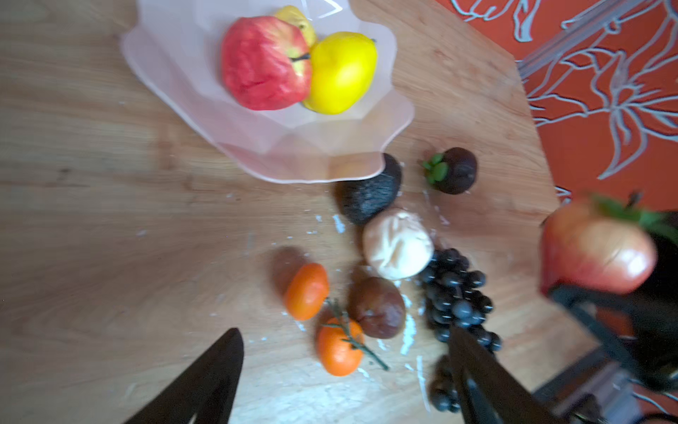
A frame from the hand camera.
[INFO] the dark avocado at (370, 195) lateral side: right
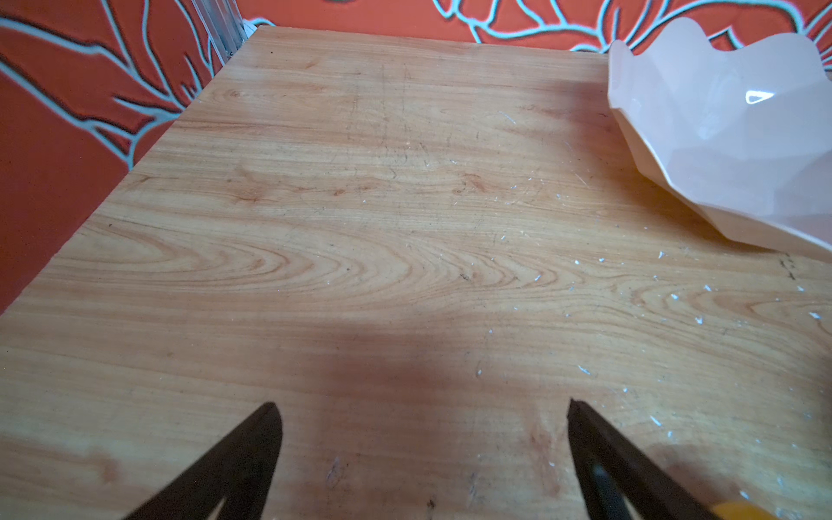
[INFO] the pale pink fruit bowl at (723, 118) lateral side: right
